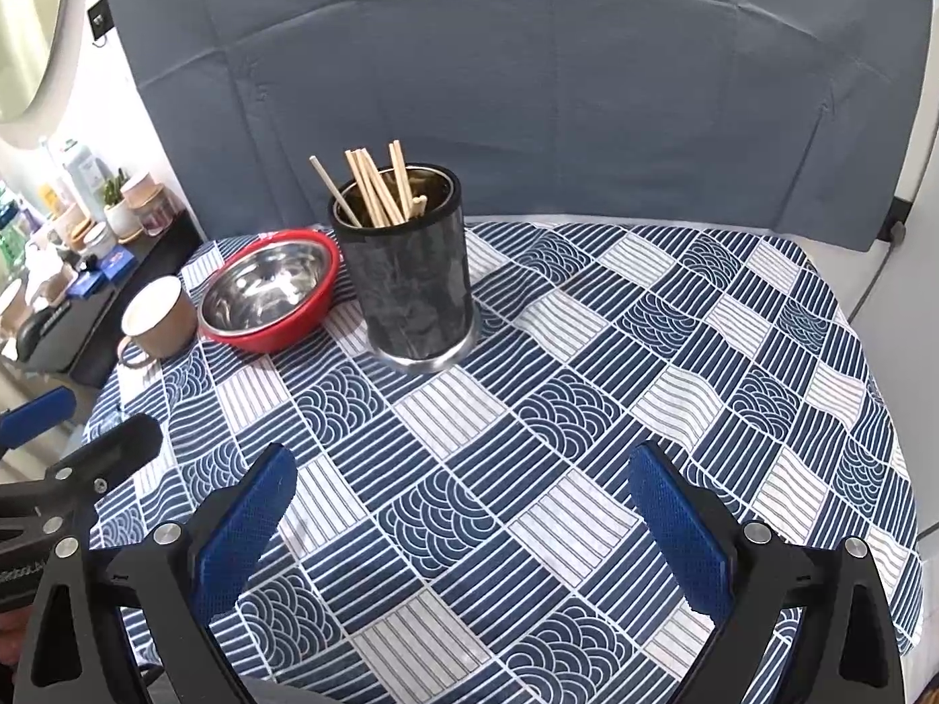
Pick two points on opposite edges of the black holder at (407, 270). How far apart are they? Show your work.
Real size ≈ 9.4 cm
Edge pixels: (355, 289), (466, 255)
Apparent size = √((466 - 355)² + (289 - 255)²) = 116 px
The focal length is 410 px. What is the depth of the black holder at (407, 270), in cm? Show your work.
Distance = focal length · real size / apparent size = 410 · 9.4 / 116 = 33.2 cm
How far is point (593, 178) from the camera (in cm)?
47.3
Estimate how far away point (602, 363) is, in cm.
37.5
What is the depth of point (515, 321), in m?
0.421
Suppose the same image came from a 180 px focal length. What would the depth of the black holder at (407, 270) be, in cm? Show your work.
Distance = focal length · real size / apparent size = 180 · 9.4 / 116 = 14.6 cm
